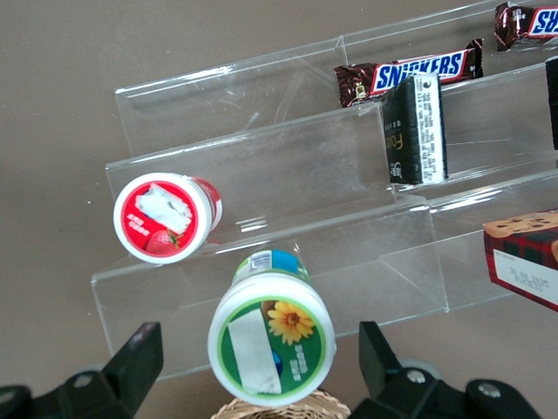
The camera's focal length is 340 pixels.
Which way, and how far, should the hand shift sideways to be centered on the green gum? right by 0.5 cm
